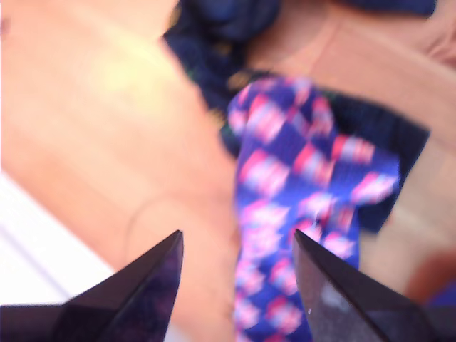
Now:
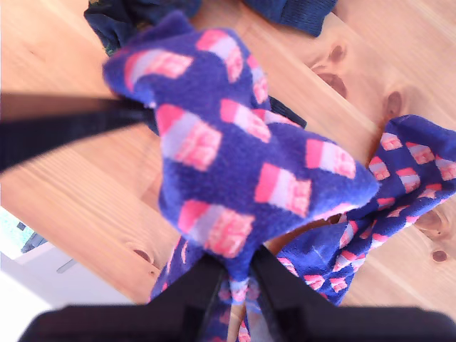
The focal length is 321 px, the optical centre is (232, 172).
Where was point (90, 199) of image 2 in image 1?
hidden
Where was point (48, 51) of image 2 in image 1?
[135, 95]
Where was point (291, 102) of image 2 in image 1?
[407, 102]
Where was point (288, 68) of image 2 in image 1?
[397, 61]
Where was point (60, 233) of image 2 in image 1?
hidden
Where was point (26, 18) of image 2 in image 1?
[116, 69]
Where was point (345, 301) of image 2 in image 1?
out of view
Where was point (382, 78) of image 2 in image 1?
out of view
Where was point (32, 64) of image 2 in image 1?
[122, 110]
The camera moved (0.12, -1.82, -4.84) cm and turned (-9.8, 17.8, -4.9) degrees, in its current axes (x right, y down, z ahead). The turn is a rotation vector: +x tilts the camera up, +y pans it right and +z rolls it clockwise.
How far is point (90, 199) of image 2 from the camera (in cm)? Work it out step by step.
In image 1: hidden, so can't triangulate
Depth ≈ 29.7 cm
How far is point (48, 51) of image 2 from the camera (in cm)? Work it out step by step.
In image 1: (135, 95)
Lens distortion: small
With the camera's turn undone = (135, 95) rotated by (9.8, -17.8, 4.9) degrees = (10, 0)
Parallax in y = 0 - 51 = -51 px
Pixels from centre = 0 - 172 = -172 px
Depth = (focal length × move down - pixels from centre × move ahead) / parallax = (321 × (-1.82) - (-172) × (-4.84)) / (-51) = (-584.22 - 832.48) / (-51) = -1416.7 / (-51) = 27.8 cm
